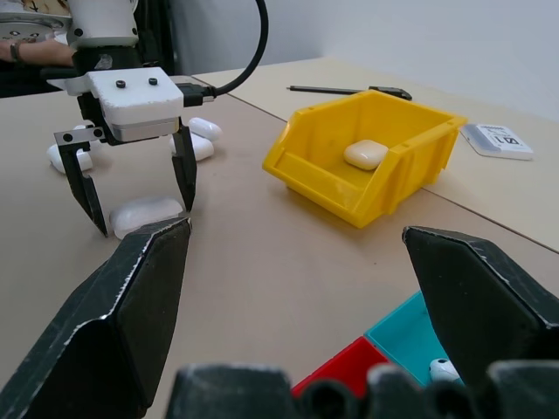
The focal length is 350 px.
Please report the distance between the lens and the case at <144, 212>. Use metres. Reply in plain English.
The distance from the camera to the case at <144, 212> is 0.292 meters.
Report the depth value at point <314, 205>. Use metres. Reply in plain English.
The distance between the lens and point <314, 205> is 0.337 meters.
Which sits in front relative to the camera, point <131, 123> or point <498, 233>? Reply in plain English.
The nearer to the camera, of point <131, 123> and point <498, 233>, is point <131, 123>.
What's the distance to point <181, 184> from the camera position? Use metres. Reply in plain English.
The depth of point <181, 184> is 0.297 meters.
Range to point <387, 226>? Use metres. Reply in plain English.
Point <387, 226> lies at roughly 0.317 meters from the camera.
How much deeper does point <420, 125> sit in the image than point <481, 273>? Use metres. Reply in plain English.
The camera's distance to point <420, 125> is greater than its distance to point <481, 273> by 0.296 meters.
